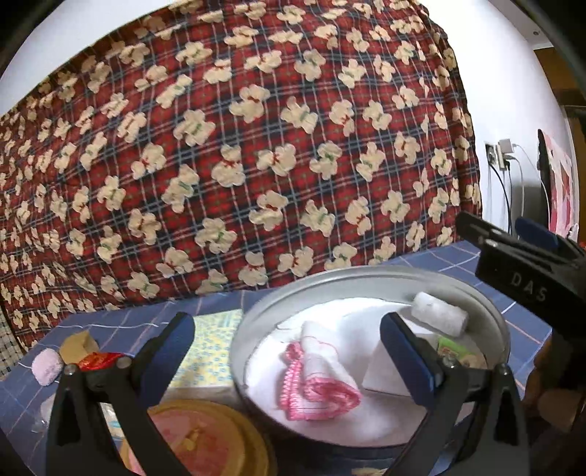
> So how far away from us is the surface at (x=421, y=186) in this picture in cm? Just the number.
44.4
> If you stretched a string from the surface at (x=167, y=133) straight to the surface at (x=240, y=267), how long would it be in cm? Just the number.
30.0
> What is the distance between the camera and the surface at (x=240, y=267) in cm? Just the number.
43.8
